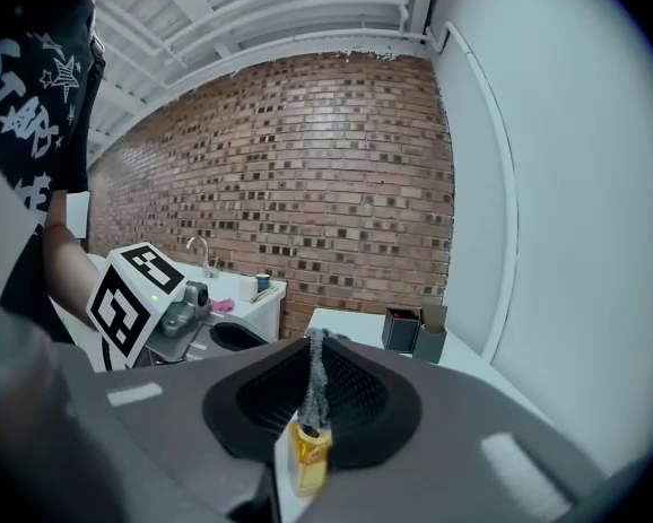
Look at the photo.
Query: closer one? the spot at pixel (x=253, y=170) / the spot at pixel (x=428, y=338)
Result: The spot at pixel (x=428, y=338).
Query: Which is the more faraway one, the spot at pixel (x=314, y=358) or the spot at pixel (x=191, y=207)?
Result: The spot at pixel (x=191, y=207).
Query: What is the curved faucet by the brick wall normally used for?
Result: It is normally used to run water for washing or filling things.
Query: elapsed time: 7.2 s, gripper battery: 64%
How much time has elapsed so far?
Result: 7.2 seconds
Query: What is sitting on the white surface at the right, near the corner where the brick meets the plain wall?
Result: It is a dark grey box that looks open.
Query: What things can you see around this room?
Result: There is a brick wall, a white counter with a faucet, a pink item, a dark grey open box, a cube with black-and-white markers, a yellow bottle and a person in a black patterned shirt.
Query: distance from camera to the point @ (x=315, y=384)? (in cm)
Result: About 9.2 cm.
